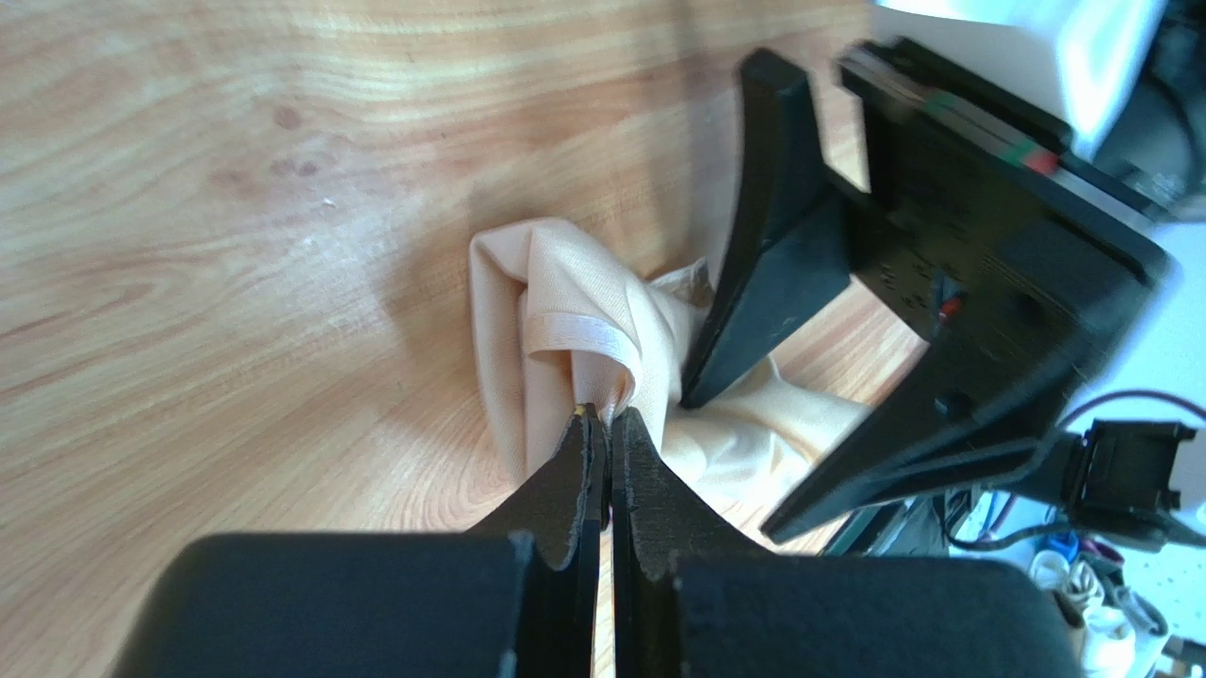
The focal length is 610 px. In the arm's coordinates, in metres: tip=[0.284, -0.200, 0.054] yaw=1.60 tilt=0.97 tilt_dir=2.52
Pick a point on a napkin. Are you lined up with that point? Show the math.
Napkin: pixel (559, 319)
Where the gripper would land if it went straight down: (527, 395)
Gap right in the image ~ -0.006 m (measured parallel to the ground, though from here the point appears right of the landing spot)
Gap up in the image ~ 0.025 m
Image right, in the arm's axes = (cos(yaw), sin(yaw)) = (cos(1.60), sin(1.60)) = (-0.029, 1.000)
Image up, in the arm's axes = (-sin(yaw), cos(yaw)) = (-1.000, -0.029)
Move = gap right * image right + gap up * image up = -0.006 * (-0.029, 1.000) + 0.025 * (-1.000, -0.029) = (-0.025, -0.007) m
Goal = tip + move = (0.284, -0.200) + (-0.025, -0.007) = (0.259, -0.207) m
Length of the move = sqrt((-0.025)**2 + (-0.007)**2) = 0.026 m
Lined up (within 0.02 m)? 0.026 >= 0.02, so no
